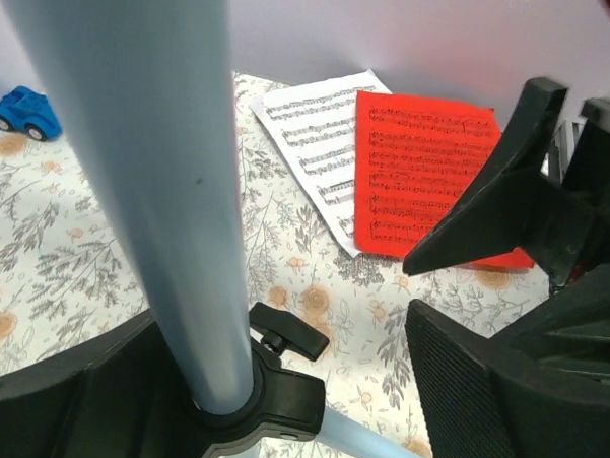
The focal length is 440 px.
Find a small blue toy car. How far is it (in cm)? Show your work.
Pixel: (22, 112)
Endpoints: (22, 131), (33, 91)
Size in pixels = √((33 − 22)² + (131 − 91)²) = 41 px
Actual size ≈ 5.2 cm
Depth = focal length × actual size ÷ size in pixels = 440 × 5.2 ÷ 41 = 55.8 cm
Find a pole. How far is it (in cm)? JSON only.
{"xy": [127, 55], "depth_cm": 4.3}
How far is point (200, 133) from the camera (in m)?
0.053
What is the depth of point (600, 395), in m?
0.064
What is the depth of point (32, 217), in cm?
48.9
